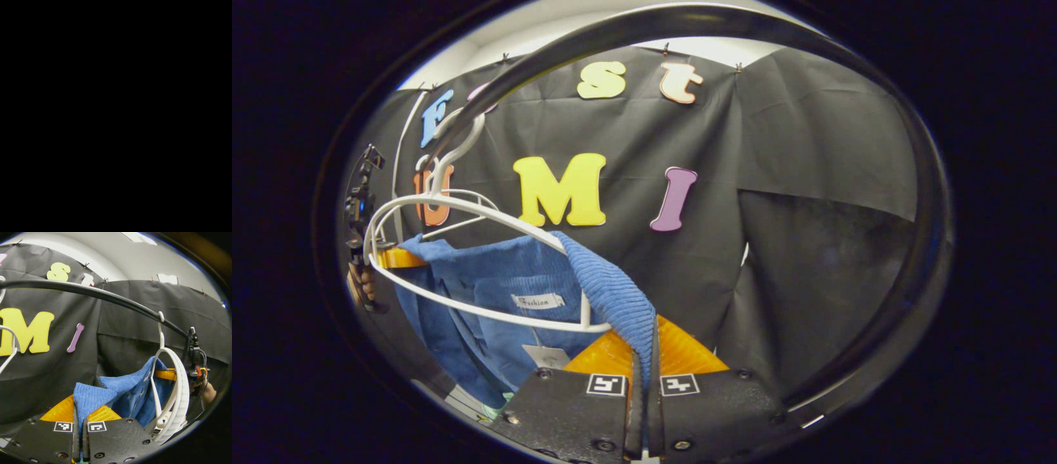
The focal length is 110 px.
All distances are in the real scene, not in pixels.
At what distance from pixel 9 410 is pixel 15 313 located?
0.704 meters

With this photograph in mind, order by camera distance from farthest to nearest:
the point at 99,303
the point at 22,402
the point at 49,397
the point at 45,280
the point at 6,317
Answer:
the point at 99,303, the point at 49,397, the point at 22,402, the point at 6,317, the point at 45,280

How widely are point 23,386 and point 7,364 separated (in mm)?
201

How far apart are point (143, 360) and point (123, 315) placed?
0.487 m

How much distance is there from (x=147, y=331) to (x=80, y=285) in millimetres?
805

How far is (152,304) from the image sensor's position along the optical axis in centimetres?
76.4

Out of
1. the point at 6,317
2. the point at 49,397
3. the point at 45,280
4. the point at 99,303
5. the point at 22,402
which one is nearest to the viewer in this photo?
the point at 45,280

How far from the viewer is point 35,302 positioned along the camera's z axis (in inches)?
14.72

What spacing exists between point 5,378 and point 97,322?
91.0 centimetres

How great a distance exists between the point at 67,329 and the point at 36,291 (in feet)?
1.213

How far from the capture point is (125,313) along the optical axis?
91.2 cm

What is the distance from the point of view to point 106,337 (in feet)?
3.322

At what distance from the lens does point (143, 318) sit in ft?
2.764

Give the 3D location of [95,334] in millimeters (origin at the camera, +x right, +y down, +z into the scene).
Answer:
(-193, -148, 956)

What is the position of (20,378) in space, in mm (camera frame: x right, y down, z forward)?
(-497, 199, 353)

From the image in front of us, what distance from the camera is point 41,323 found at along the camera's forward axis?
0.436 meters

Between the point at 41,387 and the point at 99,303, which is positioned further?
the point at 99,303

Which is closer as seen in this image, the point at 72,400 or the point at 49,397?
the point at 72,400

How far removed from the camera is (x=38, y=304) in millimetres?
395

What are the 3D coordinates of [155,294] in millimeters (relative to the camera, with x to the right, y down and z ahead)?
(382, -494, 726)

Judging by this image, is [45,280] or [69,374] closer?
[45,280]

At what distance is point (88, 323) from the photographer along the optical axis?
841 mm

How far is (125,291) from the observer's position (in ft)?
2.779
